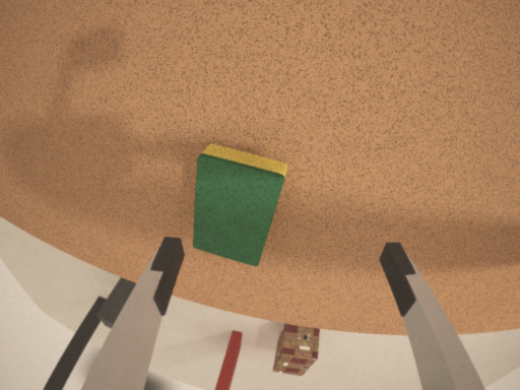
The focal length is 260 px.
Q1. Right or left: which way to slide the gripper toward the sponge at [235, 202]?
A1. Looks like left.

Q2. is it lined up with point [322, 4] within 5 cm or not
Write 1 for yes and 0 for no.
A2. 0

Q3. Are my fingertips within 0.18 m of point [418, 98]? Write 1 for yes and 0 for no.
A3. 1

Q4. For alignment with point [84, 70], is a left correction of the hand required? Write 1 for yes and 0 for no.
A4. 1

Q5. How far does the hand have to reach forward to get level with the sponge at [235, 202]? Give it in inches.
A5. 3.2 in forward.

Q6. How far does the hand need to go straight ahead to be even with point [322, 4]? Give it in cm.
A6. Still 9.5 cm.

